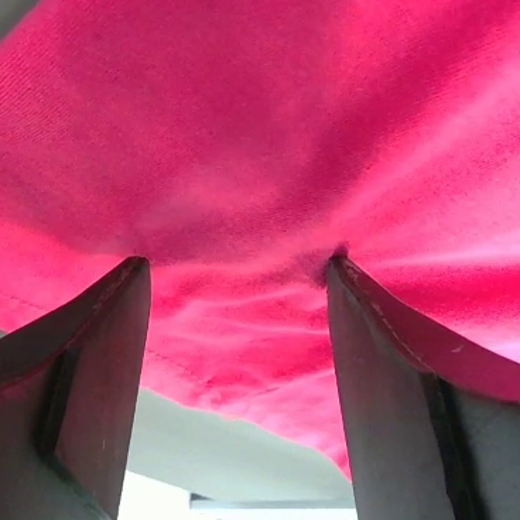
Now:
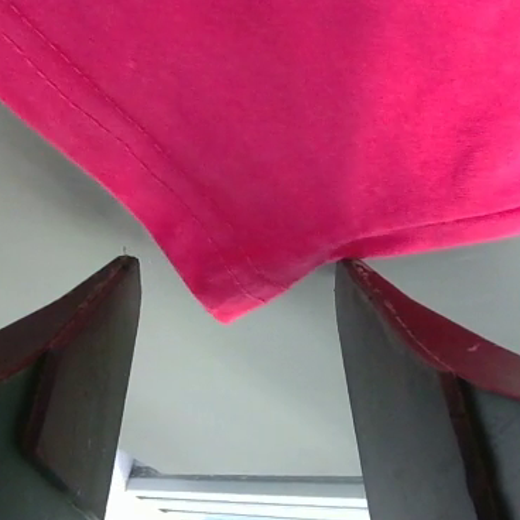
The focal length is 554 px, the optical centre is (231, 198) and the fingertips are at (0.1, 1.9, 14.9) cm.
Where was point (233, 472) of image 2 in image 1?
[264, 498]
